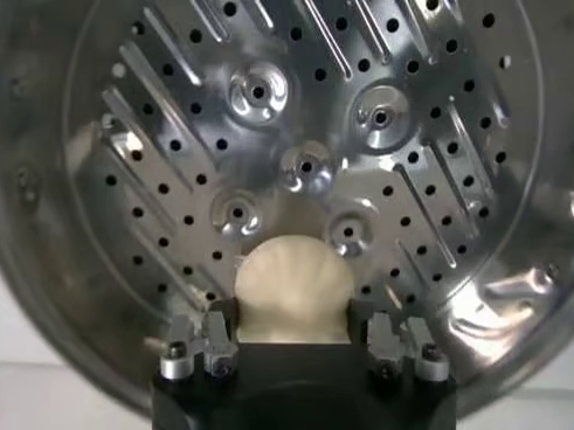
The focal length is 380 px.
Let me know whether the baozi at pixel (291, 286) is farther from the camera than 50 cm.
No.
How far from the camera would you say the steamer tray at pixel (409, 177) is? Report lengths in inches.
Approximately 10.0 in.
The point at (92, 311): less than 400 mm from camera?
Yes.
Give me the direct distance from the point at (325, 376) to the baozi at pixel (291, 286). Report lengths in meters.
Approximately 0.080 m.
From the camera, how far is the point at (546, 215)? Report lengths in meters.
Approximately 0.247 m.
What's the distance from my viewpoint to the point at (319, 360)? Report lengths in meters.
Approximately 0.152 m.
